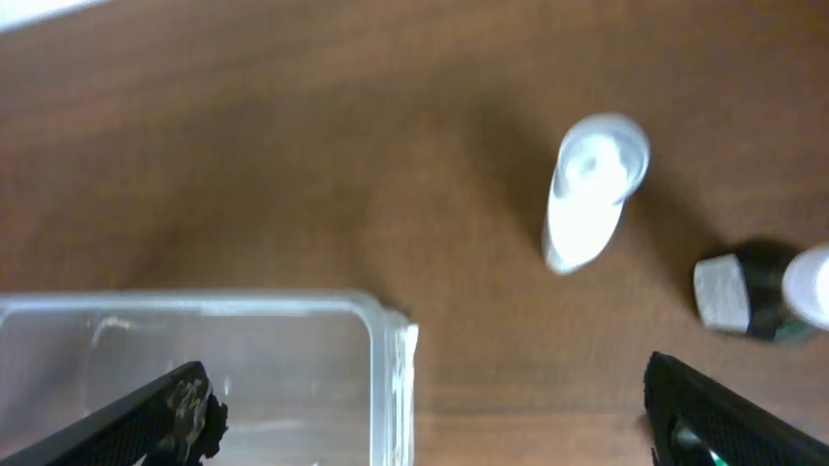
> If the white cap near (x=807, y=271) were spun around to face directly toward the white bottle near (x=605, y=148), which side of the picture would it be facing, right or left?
left
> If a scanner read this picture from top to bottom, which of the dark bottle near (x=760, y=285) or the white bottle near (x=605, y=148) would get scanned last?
the dark bottle
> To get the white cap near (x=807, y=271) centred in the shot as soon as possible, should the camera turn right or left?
right
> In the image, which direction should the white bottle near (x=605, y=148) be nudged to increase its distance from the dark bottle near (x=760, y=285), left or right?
left
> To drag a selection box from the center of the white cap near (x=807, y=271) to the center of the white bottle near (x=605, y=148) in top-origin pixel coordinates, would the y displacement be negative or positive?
negative
